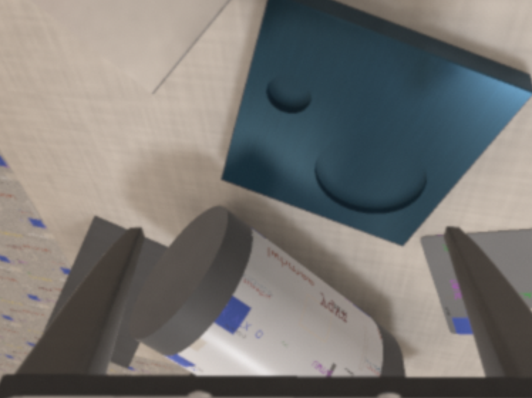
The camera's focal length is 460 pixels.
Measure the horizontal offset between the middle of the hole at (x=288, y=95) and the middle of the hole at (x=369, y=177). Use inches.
2

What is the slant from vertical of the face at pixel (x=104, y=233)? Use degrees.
50

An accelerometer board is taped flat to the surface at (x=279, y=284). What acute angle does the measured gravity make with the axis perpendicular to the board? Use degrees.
89

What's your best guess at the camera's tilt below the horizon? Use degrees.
40

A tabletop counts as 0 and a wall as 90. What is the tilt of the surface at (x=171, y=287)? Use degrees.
90

